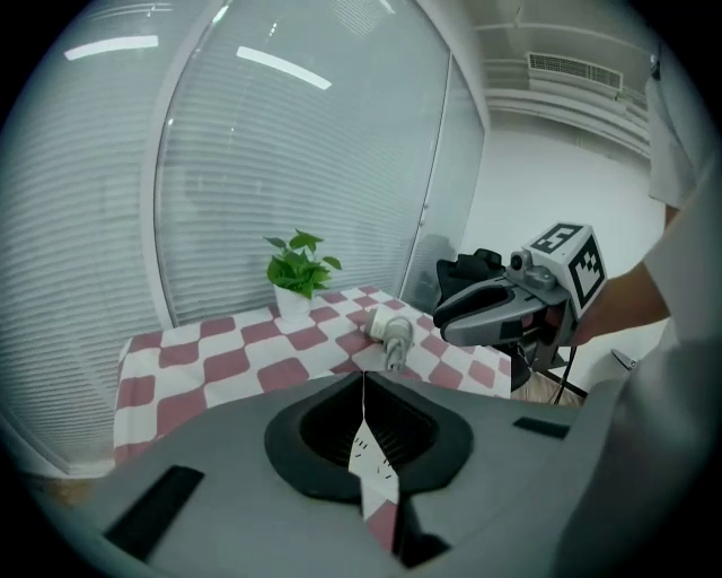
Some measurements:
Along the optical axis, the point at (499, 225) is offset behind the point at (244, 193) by 109.8 centimeters.
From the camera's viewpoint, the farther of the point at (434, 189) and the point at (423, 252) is the point at (423, 252).
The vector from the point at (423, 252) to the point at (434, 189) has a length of 41.5 centimeters.
